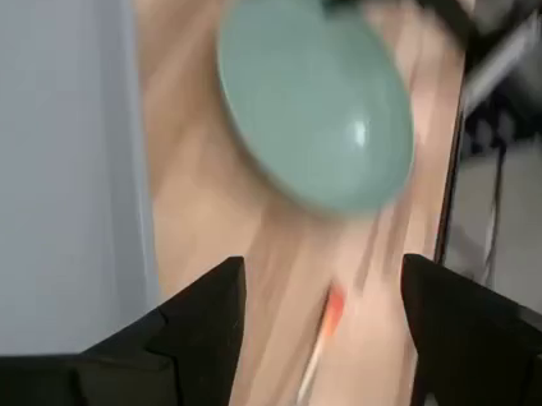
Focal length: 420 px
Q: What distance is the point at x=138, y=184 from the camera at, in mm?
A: I'd estimate 280 millimeters.
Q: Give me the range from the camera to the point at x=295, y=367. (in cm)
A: I'd say 34.5 centimeters.
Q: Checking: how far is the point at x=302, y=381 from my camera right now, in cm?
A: It's roughly 34.6 centimeters from the lens.
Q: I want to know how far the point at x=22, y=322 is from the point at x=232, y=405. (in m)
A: Roughly 0.154 meters.
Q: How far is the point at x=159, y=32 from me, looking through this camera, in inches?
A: Estimated at 13.5 inches.
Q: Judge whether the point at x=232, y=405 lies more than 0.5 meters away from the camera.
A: no
